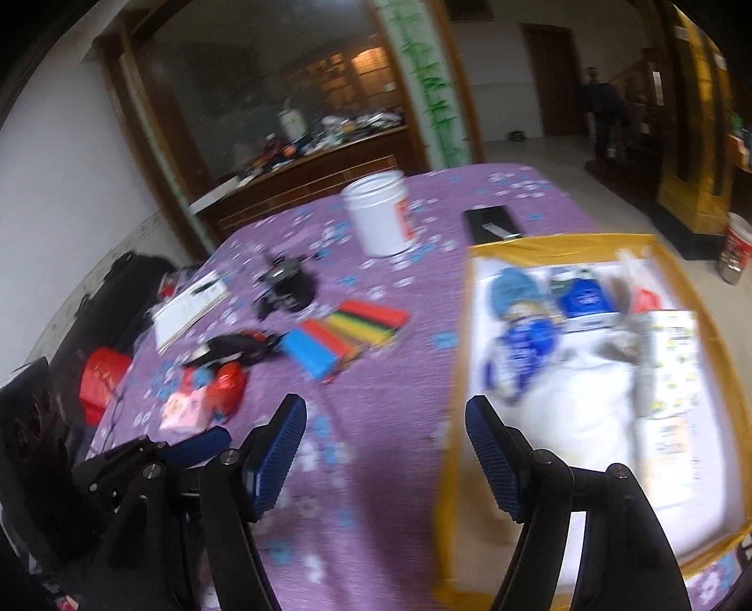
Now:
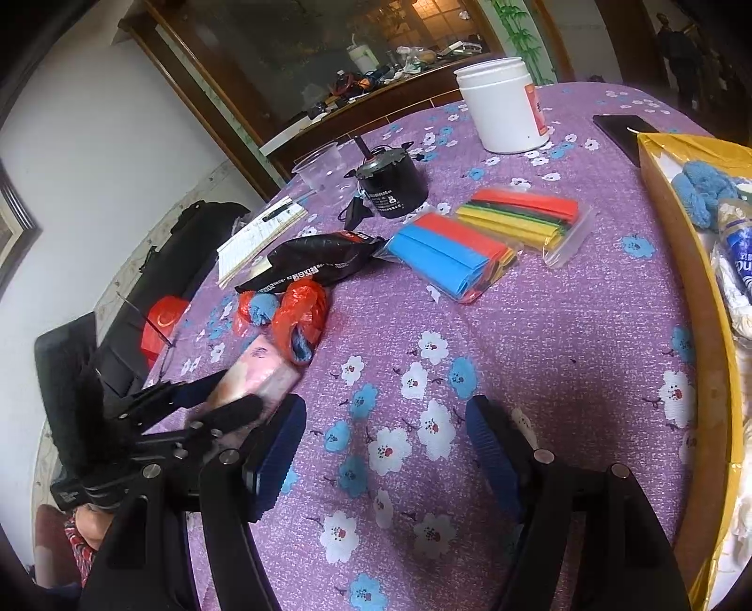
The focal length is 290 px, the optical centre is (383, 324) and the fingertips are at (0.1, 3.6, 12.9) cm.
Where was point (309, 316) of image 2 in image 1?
[234, 389]
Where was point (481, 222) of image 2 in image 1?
[341, 327]
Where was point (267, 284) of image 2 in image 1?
[205, 362]
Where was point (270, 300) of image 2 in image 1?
[207, 373]
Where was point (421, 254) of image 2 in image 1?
[302, 350]
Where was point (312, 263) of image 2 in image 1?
[235, 351]
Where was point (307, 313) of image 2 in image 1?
[233, 387]
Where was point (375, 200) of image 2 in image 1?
[277, 301]
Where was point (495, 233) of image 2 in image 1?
[348, 336]
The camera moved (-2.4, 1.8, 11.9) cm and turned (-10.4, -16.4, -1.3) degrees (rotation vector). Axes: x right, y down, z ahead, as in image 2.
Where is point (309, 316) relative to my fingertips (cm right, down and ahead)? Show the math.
In image 1: (234, 389)
Lens distortion: too large to triangulate
Estimated depth ≈ 19.6 cm
Right of the camera = (x - centre x) × depth / focal length = (309 - 383) × 19.6 / 290 = -5.0 cm
Down from the camera = (y - centre y) × depth / focal length = (316 - 324) × 19.6 / 290 = -0.5 cm
From the fingertips = (right, down, depth) - fingertips = (-5.0, -0.5, 19.6) - (0.1, 3.6, 12.9) = (-5.1, -4.1, 6.7) cm
Between the fingers? no
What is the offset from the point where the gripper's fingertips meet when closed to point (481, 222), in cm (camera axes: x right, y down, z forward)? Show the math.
In image 1: (341, 327)
Lens distortion: too large to triangulate
Estimated depth ≈ 18.0 cm
Right of the camera ≈ 6.6 cm
Down from the camera ≈ -6.9 cm
From the fingertips = (right, down, depth) - fingertips = (6.6, -6.9, 18.0) - (0.1, 3.6, 12.9) = (6.5, -10.5, 5.1) cm
Between the fingers? no
